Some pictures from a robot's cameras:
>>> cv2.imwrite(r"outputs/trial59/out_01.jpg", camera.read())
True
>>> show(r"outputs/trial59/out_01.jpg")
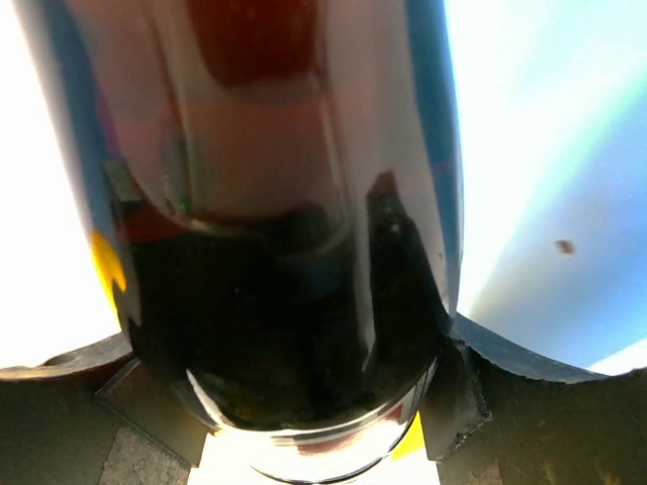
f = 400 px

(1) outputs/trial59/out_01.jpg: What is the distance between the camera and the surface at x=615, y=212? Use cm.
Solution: Approximately 12.6cm.
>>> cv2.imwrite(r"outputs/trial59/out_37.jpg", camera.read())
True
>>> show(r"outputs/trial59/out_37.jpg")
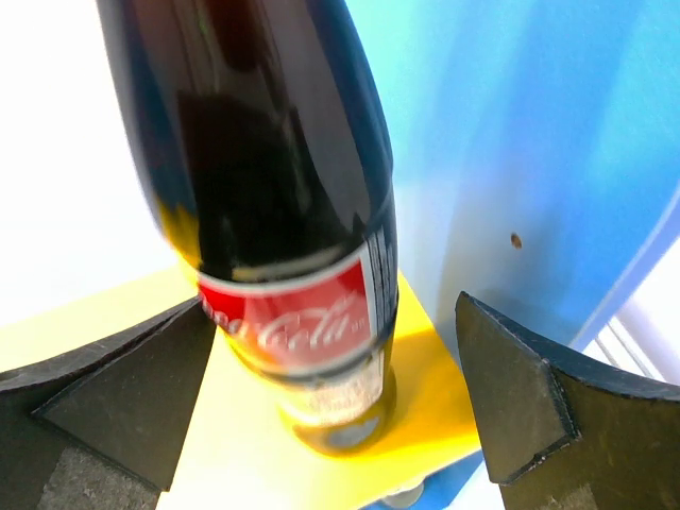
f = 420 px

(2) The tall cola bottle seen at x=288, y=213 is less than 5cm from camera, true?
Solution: nope
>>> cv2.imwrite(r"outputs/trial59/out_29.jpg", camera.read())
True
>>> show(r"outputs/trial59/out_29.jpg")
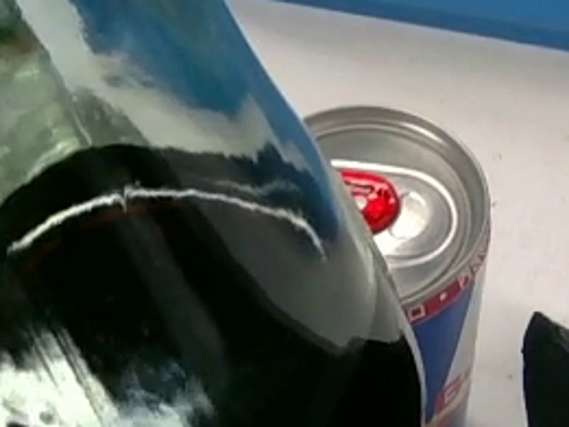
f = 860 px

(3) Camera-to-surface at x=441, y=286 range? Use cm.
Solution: Depth: 15.9cm.
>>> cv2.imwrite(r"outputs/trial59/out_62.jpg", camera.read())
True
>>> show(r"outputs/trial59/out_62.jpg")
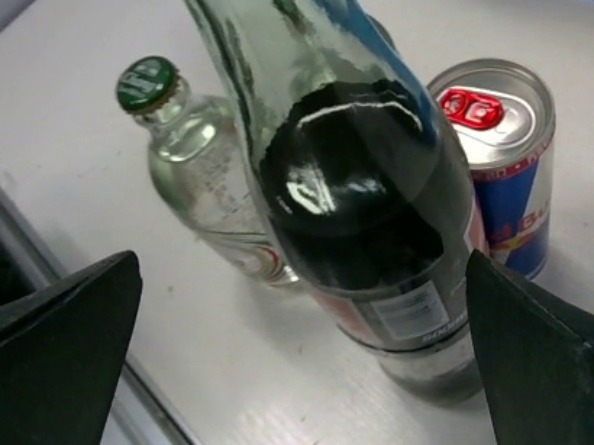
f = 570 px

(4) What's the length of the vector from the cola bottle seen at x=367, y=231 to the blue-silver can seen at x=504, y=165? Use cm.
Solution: Roughly 8.6cm in a straight line.
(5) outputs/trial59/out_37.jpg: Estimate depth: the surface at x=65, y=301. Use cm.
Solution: Looks like 45.9cm.
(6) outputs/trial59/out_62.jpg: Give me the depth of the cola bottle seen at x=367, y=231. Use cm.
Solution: Depth: 13.6cm.
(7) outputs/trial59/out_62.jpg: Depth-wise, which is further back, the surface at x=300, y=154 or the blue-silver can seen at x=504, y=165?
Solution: The blue-silver can seen at x=504, y=165 sits farther back.
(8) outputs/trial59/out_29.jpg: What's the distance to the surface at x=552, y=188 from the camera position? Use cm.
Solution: I'd say 32.6cm.
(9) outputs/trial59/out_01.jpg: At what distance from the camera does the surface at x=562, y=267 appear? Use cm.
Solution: Its depth is about 14.3cm.
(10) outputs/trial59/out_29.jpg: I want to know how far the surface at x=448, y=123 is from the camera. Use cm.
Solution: Somewhere near 35.3cm.
